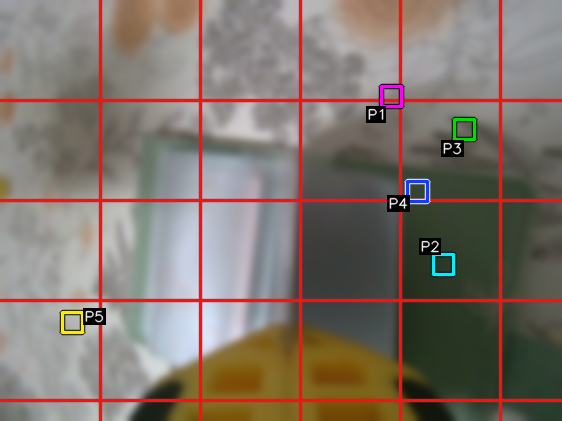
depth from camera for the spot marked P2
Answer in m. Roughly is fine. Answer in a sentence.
Looking through the camera, the spot marked P2 is about 0.10 metres away.

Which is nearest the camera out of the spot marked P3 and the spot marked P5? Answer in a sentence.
In this photo, of the spot marked P3 and the spot marked P5, the one closer to the camera is the spot marked P3.

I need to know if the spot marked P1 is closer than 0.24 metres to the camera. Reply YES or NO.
YES.

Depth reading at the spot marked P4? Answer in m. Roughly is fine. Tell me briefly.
The depth of the spot marked P4 is 0.10 metres.

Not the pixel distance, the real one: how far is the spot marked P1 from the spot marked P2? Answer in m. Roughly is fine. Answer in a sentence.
The Euclidean distance from the spot marked P1 to the spot marked P2 measures 0.05 metres.

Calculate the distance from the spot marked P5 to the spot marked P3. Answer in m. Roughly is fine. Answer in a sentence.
The estimated distance from the spot marked P3 to the spot marked P5 is 0.25 metres.

